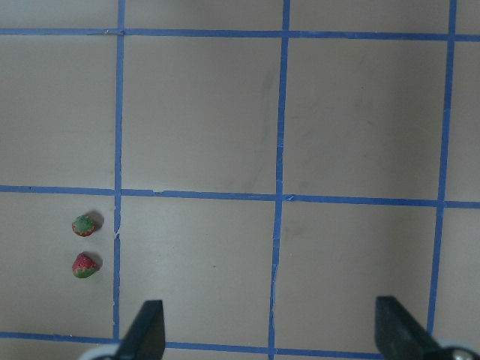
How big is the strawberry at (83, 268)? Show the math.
Real span ≈ 3.0 cm
Opposite edges: (76, 260), (90, 275)
Apparent span = √((90 - 76)² + (275 - 260)²) = 21 px
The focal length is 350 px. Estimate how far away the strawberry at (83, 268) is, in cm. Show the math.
Distance from the camera = focal length · real span / apparent span = 350 · 3.0 / 21 = 50.0 cm
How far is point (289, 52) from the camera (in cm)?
50.6
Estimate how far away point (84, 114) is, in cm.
52.5
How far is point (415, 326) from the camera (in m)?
0.119
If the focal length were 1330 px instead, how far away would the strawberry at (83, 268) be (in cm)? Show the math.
Distance from the camera = focal length · real span / apparent span = 1330 · 3.0 / 21 = 190.0 cm
